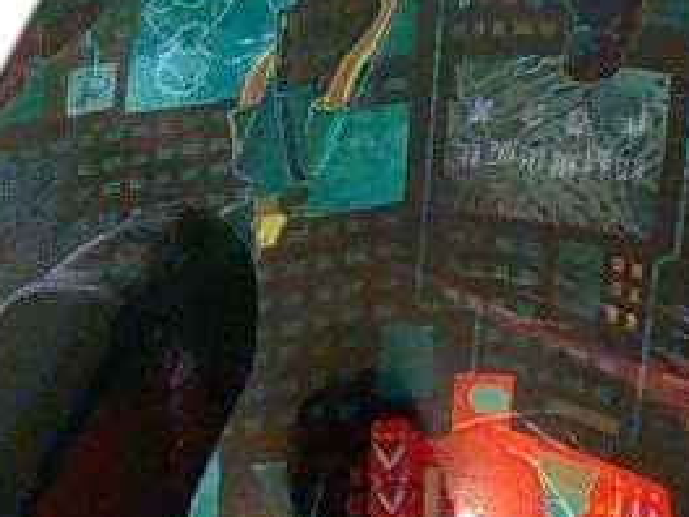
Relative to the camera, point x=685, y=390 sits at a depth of 3.9 inches.
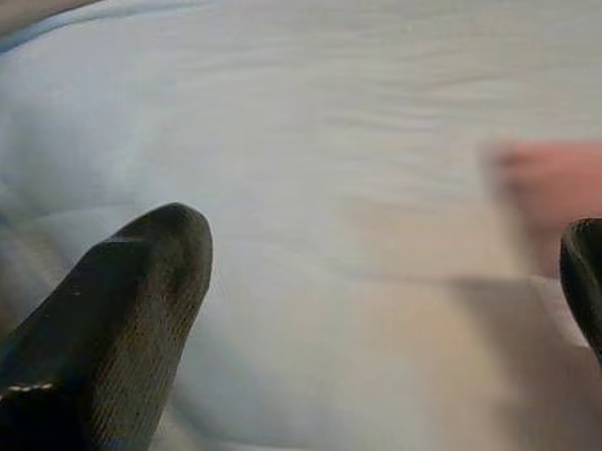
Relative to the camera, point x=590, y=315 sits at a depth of 3.6 inches.
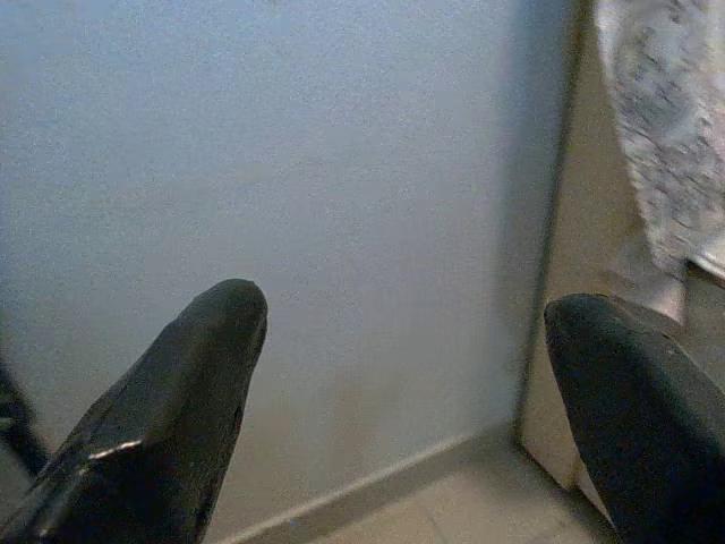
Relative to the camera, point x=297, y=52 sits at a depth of 17.2 inches.
